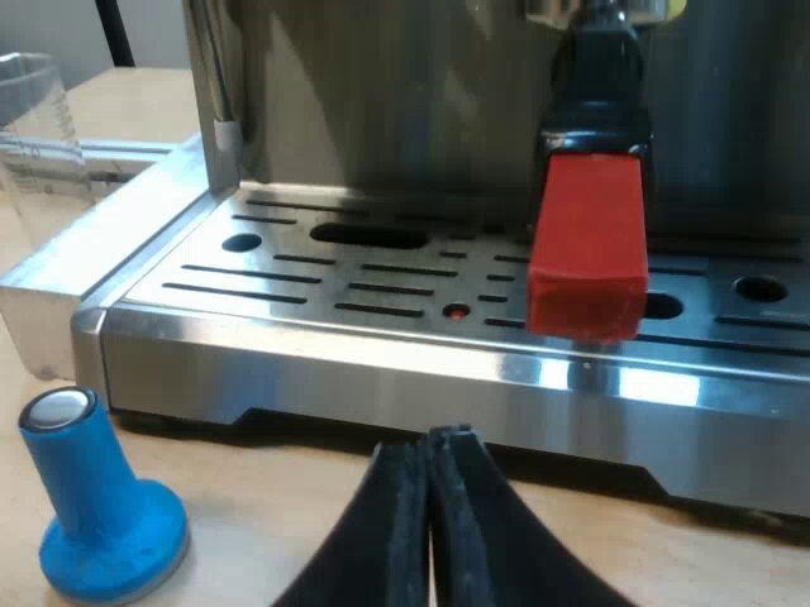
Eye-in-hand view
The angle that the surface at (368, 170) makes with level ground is 89 degrees.
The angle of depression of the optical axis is 33 degrees.
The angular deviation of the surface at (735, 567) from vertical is 90 degrees.
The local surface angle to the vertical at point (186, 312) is 80 degrees.
